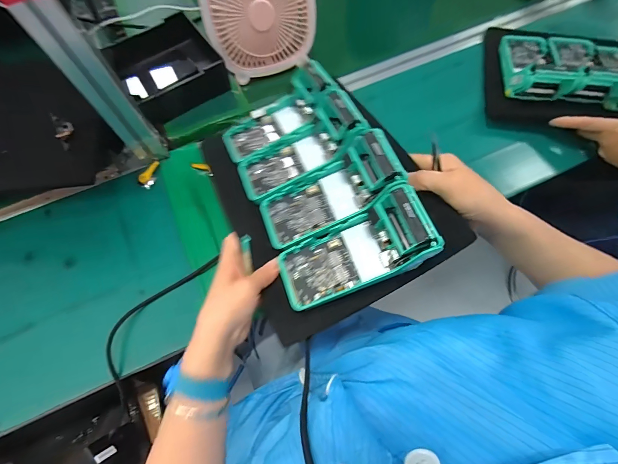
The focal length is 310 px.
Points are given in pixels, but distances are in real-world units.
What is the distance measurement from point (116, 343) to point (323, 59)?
1897 mm

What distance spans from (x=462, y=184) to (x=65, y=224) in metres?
0.562

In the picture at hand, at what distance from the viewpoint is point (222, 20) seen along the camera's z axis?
1.639ft

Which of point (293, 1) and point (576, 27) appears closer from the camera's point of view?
point (293, 1)

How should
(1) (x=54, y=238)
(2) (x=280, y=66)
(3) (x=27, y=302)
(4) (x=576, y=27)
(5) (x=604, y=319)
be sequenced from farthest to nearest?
(4) (x=576, y=27)
(2) (x=280, y=66)
(1) (x=54, y=238)
(3) (x=27, y=302)
(5) (x=604, y=319)

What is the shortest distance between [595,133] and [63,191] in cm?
84.0

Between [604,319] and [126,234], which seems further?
[126,234]

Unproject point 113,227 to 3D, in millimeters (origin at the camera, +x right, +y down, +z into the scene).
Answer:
(-297, -7, 467)

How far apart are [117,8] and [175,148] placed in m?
0.418

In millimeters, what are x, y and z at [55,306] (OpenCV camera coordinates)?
(-336, 99, 407)

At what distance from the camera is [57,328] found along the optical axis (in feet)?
1.308

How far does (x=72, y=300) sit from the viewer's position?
0.411m

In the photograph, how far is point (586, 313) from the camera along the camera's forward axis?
21.3cm

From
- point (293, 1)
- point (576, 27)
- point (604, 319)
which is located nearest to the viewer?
point (604, 319)

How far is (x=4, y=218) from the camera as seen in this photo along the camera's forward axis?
476 mm

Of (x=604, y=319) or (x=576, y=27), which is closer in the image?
(x=604, y=319)

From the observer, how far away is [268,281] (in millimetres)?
363

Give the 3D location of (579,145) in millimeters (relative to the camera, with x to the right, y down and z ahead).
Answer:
(448, -144, 507)

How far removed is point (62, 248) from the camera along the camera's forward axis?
452mm

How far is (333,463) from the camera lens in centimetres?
20.4

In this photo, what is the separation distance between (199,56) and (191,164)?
272 millimetres

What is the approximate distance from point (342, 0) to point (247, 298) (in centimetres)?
181.7

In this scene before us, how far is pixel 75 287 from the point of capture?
1.368ft
